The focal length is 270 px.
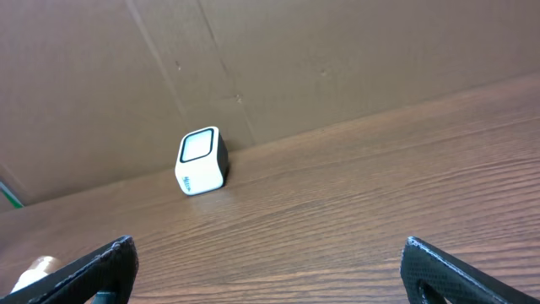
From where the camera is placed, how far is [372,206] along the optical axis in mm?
353

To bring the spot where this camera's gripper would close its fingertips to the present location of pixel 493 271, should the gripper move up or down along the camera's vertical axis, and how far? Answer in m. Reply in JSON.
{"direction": "down", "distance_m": 0.070}

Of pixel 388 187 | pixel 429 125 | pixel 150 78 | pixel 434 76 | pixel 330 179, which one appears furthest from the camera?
pixel 150 78

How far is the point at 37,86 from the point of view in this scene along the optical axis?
67.9 cm

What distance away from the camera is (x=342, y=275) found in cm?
28.2

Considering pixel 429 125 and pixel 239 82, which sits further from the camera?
pixel 239 82

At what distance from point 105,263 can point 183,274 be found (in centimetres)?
31.7

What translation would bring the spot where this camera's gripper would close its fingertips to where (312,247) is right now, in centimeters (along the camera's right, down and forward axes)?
(5.4, 8.0, 23.3)

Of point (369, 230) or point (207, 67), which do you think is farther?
point (207, 67)

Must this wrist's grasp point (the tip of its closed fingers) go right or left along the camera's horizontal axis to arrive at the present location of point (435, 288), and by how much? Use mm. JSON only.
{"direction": "right", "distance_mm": 47}

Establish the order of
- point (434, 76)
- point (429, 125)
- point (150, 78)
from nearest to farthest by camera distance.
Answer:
point (429, 125) → point (434, 76) → point (150, 78)

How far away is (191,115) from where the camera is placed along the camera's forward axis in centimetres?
65.4

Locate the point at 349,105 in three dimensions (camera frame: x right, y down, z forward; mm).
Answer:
(177, -97, 590)

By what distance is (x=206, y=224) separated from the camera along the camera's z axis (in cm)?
44.4

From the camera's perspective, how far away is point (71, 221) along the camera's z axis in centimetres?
63.5

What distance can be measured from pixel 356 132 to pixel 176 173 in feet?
1.187

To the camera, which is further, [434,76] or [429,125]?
[434,76]

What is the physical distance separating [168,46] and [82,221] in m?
0.436

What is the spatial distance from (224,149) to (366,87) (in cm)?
32.5

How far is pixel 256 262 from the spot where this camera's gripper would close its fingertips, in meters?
0.263

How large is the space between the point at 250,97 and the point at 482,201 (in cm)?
45.2

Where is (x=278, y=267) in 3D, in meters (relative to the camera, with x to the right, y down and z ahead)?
(0.012, 0.136, 0.319)

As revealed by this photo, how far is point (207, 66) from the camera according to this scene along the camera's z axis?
593 millimetres

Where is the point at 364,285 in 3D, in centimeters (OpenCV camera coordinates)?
(9.5, 13.1, 26.5)

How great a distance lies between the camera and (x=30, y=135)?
29.96 inches

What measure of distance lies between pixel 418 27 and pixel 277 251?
0.472m

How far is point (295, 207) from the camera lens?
0.404 metres
